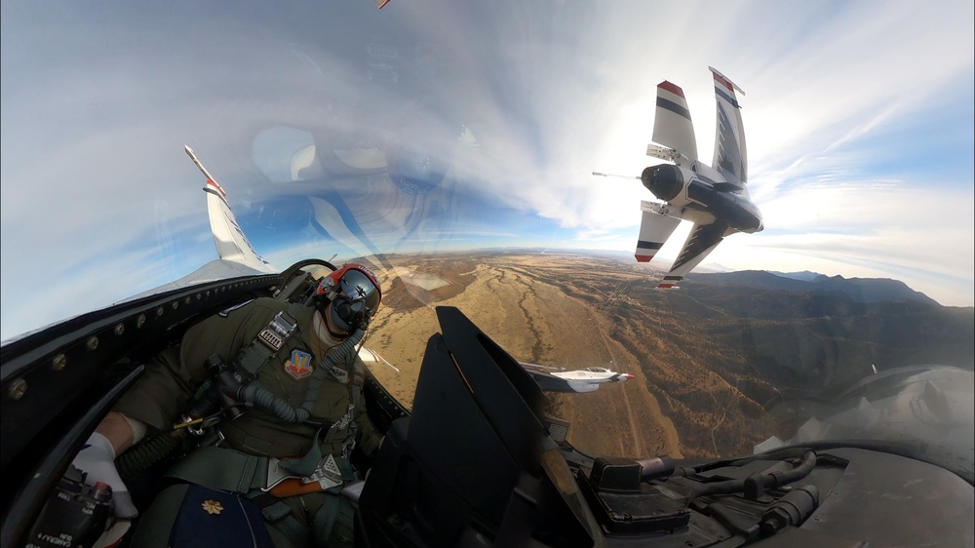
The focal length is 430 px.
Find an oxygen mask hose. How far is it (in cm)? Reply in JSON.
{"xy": [310, 392], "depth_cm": 119.5}
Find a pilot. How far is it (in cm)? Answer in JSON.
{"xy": [253, 421], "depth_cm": 120.1}
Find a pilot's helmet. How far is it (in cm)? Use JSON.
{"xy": [350, 295], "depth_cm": 122.0}
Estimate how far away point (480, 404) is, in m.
0.655
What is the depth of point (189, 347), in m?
1.114
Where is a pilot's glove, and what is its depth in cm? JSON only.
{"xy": [105, 473], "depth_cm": 81.1}
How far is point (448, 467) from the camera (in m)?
0.667
